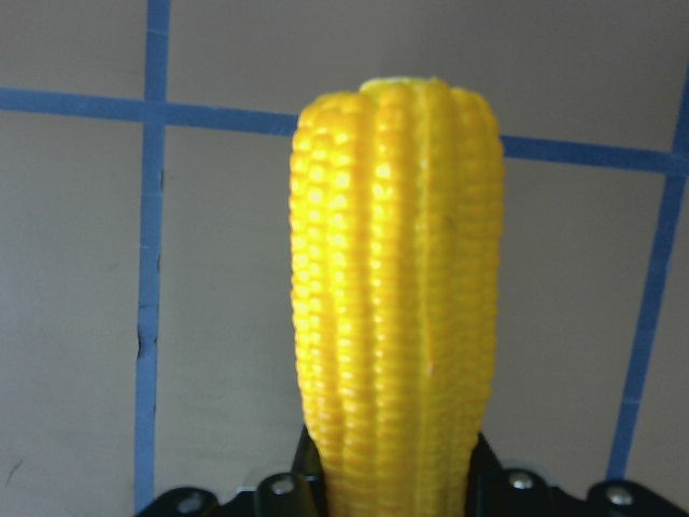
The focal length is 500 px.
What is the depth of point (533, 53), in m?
0.218
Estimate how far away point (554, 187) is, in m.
0.228
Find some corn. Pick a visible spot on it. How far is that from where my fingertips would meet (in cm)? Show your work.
Where the fingertips would meet: at (385, 439), depth ≈ 16.0 cm
Corn: at (398, 280), depth ≈ 10.5 cm
Ahead = object depth - fingertip depth = 10.5 - 16.0 = -5.5 cm
Right of the fingertips ≈ -0.1 cm
Down from the fingertips ≈ -5.4 cm
Total distance = sqrt(ahead^2 + right^2 + down^2) = sqrt((-5.5)^2 + (-0.1)^2 + (-5.4)^2) = 7.7 cm
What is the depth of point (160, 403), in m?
0.248
